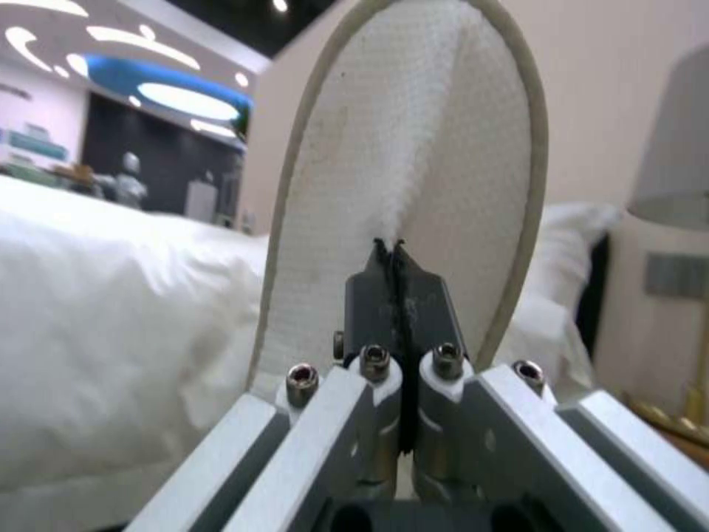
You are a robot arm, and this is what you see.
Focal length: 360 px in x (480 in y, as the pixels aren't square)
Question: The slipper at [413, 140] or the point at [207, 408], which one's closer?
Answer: the slipper at [413, 140]

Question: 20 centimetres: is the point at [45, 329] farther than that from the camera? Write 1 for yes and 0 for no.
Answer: 1

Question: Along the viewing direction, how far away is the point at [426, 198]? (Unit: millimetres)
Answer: 146 millimetres

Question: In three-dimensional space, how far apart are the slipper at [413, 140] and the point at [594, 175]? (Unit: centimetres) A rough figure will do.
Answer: 132 centimetres

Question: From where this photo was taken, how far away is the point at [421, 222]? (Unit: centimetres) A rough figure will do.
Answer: 15 centimetres

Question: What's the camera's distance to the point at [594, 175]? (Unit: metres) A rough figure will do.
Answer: 1.19 metres

